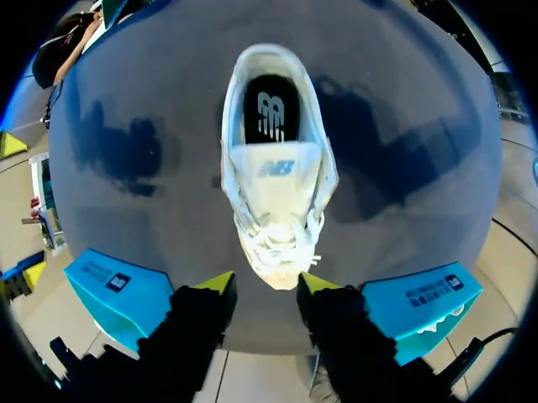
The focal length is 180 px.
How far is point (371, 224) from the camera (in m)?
0.25
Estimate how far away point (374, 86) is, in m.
0.18
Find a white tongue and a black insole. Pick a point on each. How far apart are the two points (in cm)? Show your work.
White tongue: pixel (277, 172), depth: about 12.9 cm
Black insole: pixel (271, 96), depth: about 16.2 cm
Offset in the image plane: about 9.1 cm
Depth offset = 16.2 - 12.9 = 3.3 cm
Straight-line distance = sqrt(offset in the image plane^2 + depth offset^2) = sqrt(9.1^2 + 3.3^2) = 9.7 cm
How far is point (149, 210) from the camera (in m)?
0.27
